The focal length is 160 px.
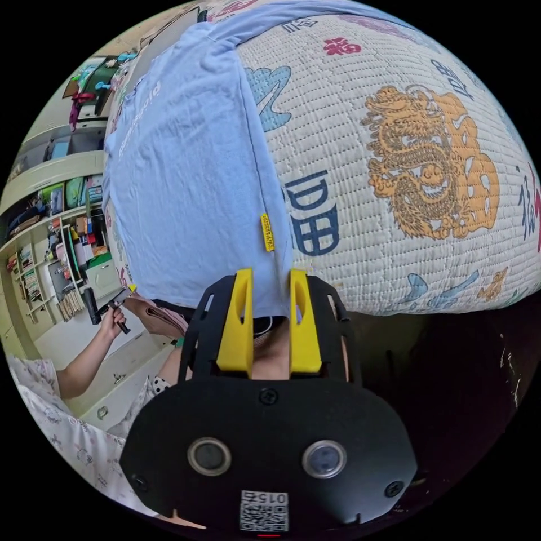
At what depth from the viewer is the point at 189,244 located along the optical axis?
0.20 m

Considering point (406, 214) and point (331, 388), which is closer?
point (331, 388)

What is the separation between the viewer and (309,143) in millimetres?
119

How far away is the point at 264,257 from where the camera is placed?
0.565 ft

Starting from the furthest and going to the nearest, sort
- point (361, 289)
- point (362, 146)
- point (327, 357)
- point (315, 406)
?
point (361, 289) → point (362, 146) → point (327, 357) → point (315, 406)

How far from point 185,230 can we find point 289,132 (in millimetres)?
177

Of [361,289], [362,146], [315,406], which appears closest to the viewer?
[315,406]

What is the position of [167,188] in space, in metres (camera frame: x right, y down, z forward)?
(-0.153, -0.127, 0.185)

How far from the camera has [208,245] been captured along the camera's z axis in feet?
0.63

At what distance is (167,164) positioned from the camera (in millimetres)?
170

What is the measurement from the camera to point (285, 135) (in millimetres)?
124

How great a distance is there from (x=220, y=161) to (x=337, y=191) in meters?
0.13

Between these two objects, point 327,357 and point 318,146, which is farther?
point 318,146

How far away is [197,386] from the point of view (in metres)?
0.05

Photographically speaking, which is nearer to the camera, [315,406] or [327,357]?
[315,406]

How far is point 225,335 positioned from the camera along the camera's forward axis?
72mm

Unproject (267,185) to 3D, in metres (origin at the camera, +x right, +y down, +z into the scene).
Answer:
(-0.003, -0.088, 0.144)

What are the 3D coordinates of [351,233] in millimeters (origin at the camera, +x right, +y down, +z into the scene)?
(74, -38, 134)

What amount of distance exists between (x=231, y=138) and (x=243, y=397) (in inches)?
8.29

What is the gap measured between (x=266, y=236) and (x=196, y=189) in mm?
113

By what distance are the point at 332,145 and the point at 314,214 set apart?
2.74 inches

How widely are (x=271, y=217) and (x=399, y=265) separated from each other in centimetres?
13.5

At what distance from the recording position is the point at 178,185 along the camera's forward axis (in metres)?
0.18
